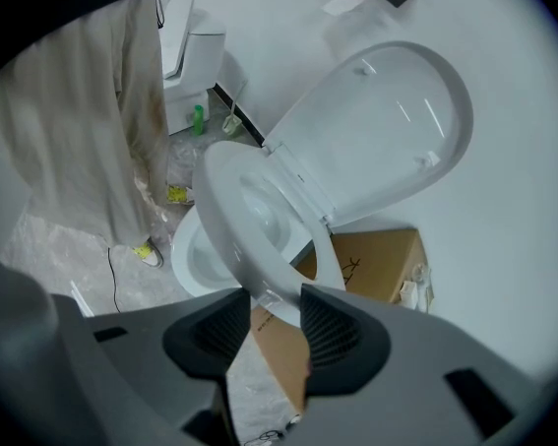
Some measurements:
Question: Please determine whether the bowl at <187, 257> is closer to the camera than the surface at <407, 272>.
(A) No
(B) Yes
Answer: B

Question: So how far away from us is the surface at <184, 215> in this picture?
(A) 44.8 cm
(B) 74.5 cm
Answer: B

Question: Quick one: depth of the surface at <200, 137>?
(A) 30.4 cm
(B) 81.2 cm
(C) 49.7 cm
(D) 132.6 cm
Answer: B

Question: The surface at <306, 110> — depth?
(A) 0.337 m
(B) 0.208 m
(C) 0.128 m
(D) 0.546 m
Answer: A

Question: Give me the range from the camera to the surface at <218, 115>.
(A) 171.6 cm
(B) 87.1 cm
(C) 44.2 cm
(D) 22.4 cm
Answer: B

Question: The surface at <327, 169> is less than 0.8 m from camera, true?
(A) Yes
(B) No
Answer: A

